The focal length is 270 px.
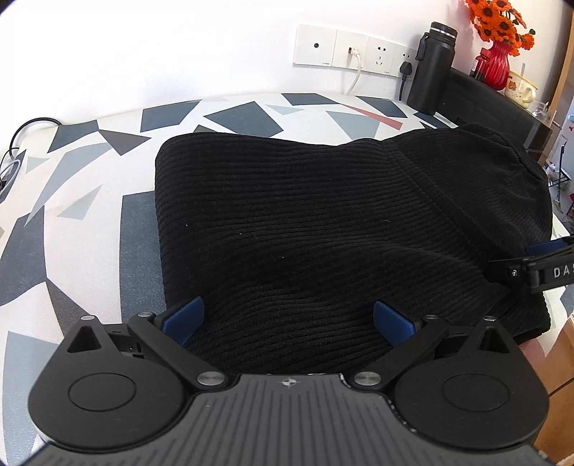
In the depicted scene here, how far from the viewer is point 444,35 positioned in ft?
1.322

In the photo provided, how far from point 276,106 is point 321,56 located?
0.174 m

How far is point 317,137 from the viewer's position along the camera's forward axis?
360 mm

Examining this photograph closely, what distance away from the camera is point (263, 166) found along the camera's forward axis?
182 mm

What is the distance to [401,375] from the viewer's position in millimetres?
62

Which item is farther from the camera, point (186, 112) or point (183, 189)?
point (186, 112)

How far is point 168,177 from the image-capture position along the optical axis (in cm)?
16.1

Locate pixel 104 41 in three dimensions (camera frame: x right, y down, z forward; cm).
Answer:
(-31.5, -33.2, 28.0)

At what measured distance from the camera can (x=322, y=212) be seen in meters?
0.184

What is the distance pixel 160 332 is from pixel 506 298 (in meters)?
0.237

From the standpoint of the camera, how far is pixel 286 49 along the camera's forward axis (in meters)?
0.431

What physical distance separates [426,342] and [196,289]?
0.120m

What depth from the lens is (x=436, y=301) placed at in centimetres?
15.2

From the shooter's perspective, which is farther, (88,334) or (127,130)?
(127,130)

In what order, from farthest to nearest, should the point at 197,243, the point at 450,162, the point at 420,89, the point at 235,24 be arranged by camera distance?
the point at 420,89, the point at 235,24, the point at 450,162, the point at 197,243

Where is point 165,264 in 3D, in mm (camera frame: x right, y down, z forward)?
(-73, 18, 148)

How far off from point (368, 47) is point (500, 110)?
35.5cm

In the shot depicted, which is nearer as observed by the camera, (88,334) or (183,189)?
(88,334)

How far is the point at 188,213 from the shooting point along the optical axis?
0.504 feet

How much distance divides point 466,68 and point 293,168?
794mm

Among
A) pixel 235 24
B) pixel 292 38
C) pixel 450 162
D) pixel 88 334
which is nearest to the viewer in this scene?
pixel 88 334

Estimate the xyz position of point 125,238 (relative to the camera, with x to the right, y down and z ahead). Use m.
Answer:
(-0.140, 0.003, 0.199)

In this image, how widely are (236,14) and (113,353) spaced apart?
0.517 meters
